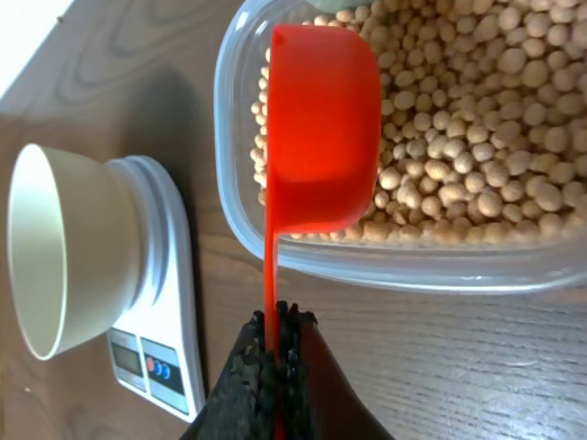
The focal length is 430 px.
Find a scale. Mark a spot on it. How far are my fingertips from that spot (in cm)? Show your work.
Where the fingertips would meet: pixel (266, 358), depth ≈ 9.5 cm
Scale: pixel (153, 342), depth ≈ 35.8 cm
Ahead = object depth - fingertip depth = 35.8 - 9.5 = 26.3 cm
Right of the fingertips ≈ -9.6 cm
Down from the fingertips ≈ 8.4 cm
Straight-line distance = √(ahead² + right² + down²) = √(26.3² + (-9.6)² + 8.4²) = 29.2 cm
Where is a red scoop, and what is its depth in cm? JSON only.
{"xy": [325, 97], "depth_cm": 10.4}
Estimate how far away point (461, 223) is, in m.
0.138
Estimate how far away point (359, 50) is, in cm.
11.3
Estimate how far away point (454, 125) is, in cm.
14.0
